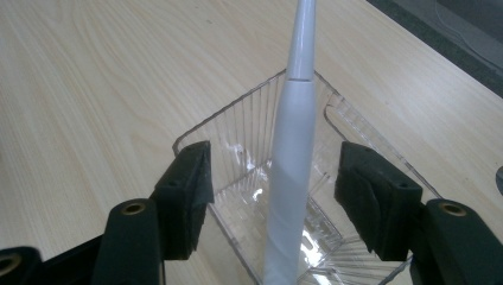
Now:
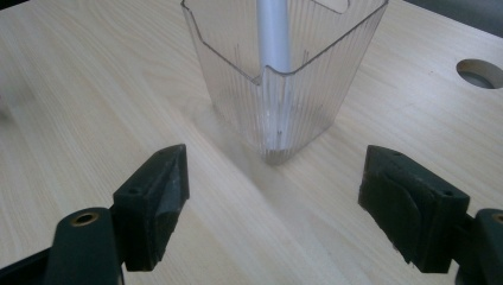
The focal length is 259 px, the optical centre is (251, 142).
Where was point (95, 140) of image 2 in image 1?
[68, 234]
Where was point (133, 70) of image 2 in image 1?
[120, 130]
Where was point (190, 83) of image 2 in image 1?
hidden
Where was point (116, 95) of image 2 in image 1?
[97, 167]
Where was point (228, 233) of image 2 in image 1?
out of view
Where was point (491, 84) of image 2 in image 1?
out of view
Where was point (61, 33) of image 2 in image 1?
[38, 57]
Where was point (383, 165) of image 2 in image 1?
on the gripper
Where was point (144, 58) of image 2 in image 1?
[133, 113]
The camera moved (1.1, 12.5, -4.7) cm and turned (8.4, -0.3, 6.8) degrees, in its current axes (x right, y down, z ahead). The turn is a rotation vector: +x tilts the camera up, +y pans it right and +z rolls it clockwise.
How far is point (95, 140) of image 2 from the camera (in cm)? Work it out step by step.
In image 1: (68, 234)
Lens distortion: small
Without the rotation = (68, 234) rotated by (-8.4, 0.3, -6.8) degrees = (72, 302)
Disparity in y = 302 - 140 = 162 px
Pixels from centre = 302 - 142 = 160 px
Depth = (focal length * move down - pixels from centre * move ahead) / disparity = (259 * 12.5 - 160 * (-4.7)) / 162 = (3237.5 - (-752)) / 162 = 3989.5 / 162 = 24.6 cm
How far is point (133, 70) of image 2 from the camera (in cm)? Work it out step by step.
In image 1: (120, 130)
Lens distortion: small
Without the rotation = (120, 130) rotated by (-8.4, 0.3, -6.8) degrees = (122, 184)
Disparity in y = 184 - 70 = 114 px
Pixels from centre = 184 - 142 = 42 px
Depth = (focal length * move down - pixels from centre * move ahead) / disparity = (259 * 12.5 - 42 * (-4.7)) / 114 = (3237.5 - (-197.4)) / 114 = 3434.9 / 114 = 30.1 cm
